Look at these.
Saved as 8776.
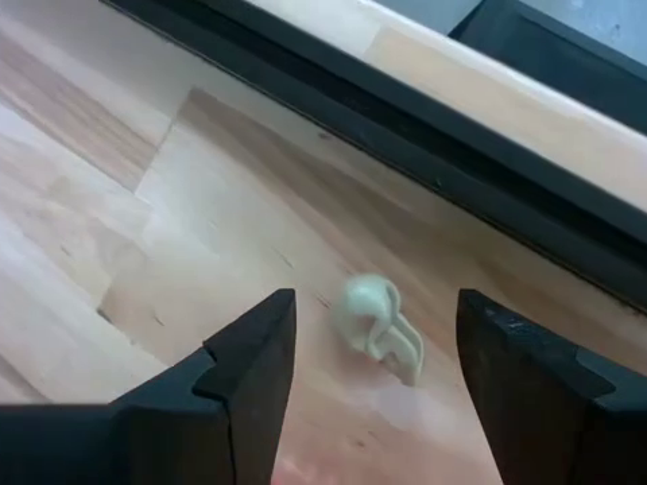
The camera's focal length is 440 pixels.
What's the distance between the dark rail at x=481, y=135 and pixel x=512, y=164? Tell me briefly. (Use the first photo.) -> Roughly 0.011 meters.
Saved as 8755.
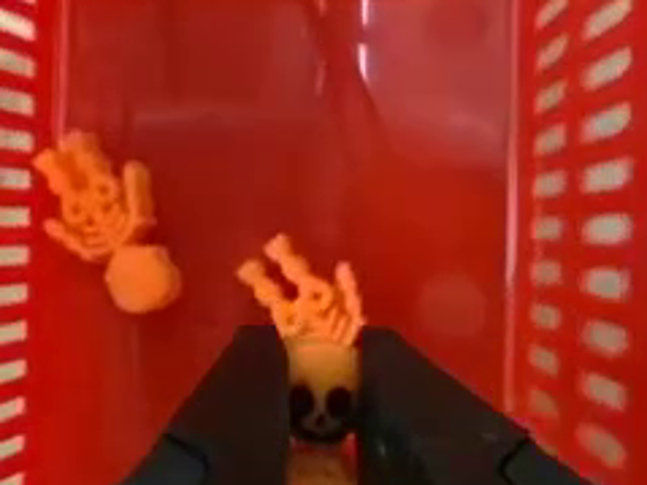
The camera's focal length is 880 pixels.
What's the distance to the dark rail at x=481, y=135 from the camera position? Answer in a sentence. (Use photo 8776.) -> It's 0.109 meters away.
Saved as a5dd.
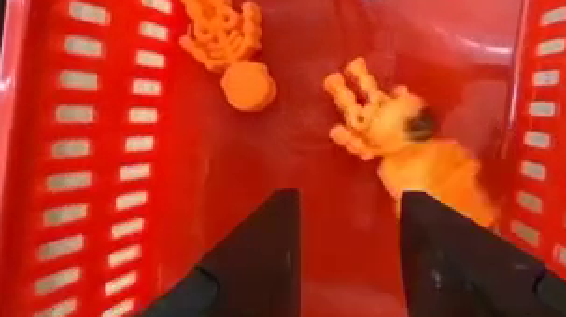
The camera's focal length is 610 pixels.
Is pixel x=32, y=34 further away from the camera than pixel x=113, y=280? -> no
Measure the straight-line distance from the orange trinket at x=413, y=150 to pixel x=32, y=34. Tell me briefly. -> Close to 0.084 meters.
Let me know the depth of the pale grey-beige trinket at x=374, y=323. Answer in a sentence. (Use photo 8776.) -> I'd say 0.125 meters.
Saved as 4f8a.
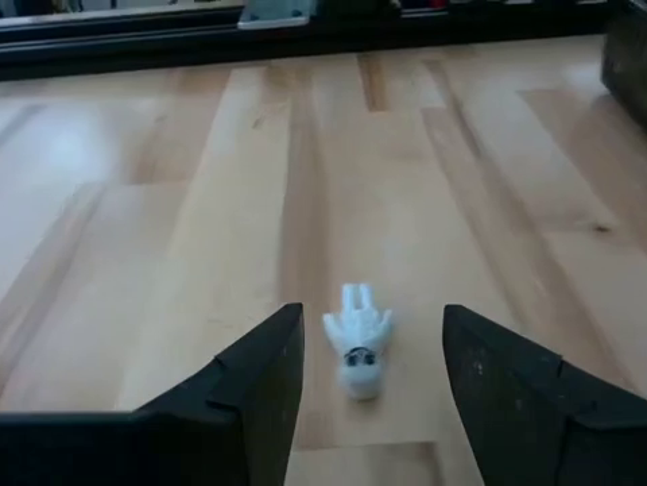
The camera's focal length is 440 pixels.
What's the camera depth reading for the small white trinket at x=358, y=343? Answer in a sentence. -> It's 0.120 meters away.
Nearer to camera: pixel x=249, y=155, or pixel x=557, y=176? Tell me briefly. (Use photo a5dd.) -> Pixel x=557, y=176.
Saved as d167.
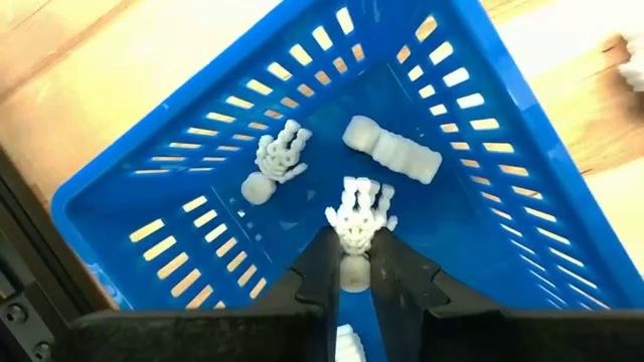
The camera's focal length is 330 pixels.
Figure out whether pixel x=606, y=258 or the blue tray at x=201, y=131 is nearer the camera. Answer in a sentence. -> The nearer one is pixel x=606, y=258.
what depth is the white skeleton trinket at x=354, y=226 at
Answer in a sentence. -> The depth is 0.102 meters.
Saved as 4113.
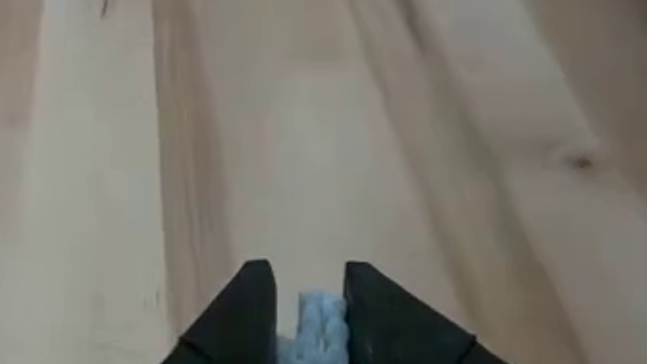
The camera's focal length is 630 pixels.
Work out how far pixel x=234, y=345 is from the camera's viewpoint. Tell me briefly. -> 0.073 meters or so.
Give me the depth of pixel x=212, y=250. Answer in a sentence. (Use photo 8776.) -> That's 0.149 meters.
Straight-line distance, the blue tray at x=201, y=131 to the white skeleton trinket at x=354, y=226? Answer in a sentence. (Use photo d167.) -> I'd say 0.053 meters.
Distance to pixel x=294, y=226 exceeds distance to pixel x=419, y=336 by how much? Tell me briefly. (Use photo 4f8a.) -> Looks like 0.044 meters.
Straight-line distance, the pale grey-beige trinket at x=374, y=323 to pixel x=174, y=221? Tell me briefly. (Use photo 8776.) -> Straight line: 0.077 meters.
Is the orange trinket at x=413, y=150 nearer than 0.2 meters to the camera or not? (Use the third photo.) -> yes
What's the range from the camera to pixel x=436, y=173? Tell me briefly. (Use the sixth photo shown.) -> Maybe 0.185 meters.
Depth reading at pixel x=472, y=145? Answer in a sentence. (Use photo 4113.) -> It's 0.190 meters away.
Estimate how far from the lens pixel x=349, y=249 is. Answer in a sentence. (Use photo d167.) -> I'd estimate 0.101 meters.
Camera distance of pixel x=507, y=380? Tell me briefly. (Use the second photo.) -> Roughly 0.156 meters.
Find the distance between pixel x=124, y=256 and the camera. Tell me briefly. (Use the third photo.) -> 0.151 meters, roughly.
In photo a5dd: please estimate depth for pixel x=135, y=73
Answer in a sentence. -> The camera is 0.142 meters from pixel x=135, y=73.
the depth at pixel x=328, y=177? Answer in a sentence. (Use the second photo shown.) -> The camera is 0.159 meters from pixel x=328, y=177.
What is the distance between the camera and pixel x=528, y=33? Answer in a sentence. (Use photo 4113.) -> I'd estimate 0.216 meters.
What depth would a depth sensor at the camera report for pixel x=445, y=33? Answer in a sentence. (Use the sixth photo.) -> The depth is 0.217 meters.
